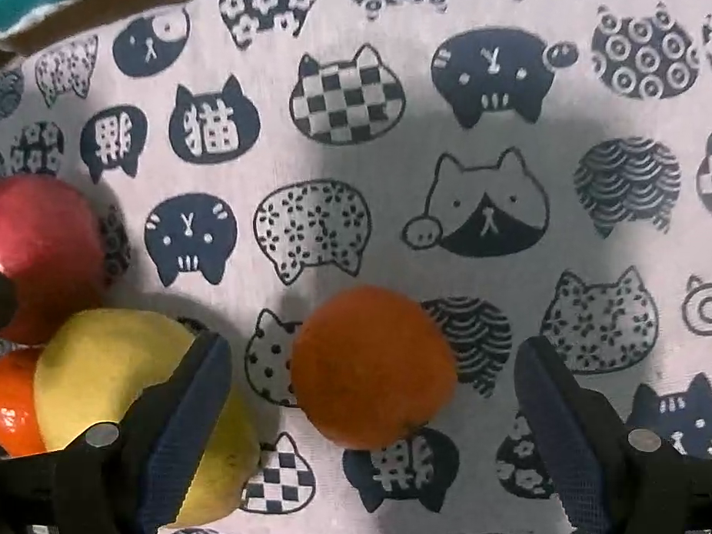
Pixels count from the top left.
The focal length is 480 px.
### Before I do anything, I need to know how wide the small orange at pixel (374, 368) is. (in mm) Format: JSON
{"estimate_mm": 43}

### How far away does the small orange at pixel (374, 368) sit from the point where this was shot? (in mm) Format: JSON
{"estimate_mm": 116}

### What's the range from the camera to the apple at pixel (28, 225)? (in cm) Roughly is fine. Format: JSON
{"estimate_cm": 13}

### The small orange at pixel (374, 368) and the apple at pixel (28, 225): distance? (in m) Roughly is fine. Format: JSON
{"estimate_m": 0.12}

